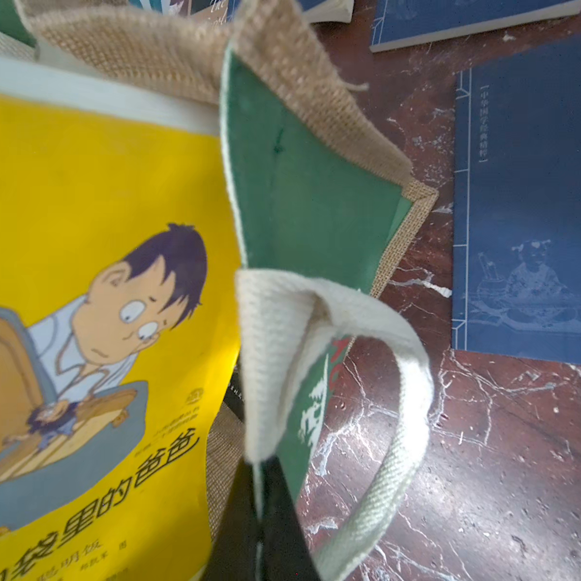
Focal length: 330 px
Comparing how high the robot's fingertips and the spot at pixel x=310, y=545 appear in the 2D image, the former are higher.
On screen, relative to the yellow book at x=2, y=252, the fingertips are lower.
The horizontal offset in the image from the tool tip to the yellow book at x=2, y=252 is 51 mm to the left.
